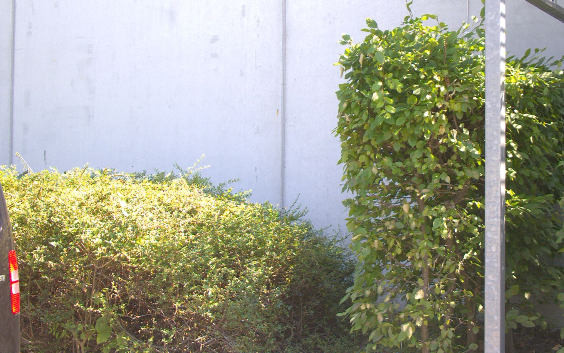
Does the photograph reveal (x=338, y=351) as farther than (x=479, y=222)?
Yes

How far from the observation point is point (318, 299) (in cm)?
636

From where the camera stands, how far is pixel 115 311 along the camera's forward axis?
5.50m

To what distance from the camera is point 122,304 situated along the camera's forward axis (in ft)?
17.9

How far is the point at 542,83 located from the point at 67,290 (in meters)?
2.90

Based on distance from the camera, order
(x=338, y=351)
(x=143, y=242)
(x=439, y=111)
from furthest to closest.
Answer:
(x=338, y=351) > (x=143, y=242) > (x=439, y=111)

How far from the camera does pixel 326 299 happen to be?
6.45 meters

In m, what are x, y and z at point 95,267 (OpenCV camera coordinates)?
(-1.03, 0.52, 5.60)

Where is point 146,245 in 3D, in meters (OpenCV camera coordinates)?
(-0.73, 0.39, 5.48)

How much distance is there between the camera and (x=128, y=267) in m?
5.39

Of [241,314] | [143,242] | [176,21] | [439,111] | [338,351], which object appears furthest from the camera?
[176,21]

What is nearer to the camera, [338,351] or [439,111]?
[439,111]

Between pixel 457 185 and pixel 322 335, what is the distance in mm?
1557

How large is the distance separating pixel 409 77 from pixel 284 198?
3.14 metres

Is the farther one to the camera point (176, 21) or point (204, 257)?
point (176, 21)

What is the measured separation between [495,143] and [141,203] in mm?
2177

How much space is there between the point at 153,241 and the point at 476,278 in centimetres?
176

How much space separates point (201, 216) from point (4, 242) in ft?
4.80

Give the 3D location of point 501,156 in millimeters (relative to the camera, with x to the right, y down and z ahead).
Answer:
(1048, -77, 4767)

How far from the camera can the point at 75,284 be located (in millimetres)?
5470

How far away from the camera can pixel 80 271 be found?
18.2ft

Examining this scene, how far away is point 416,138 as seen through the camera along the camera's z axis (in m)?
4.87

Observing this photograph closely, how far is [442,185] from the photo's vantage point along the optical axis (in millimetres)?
5247
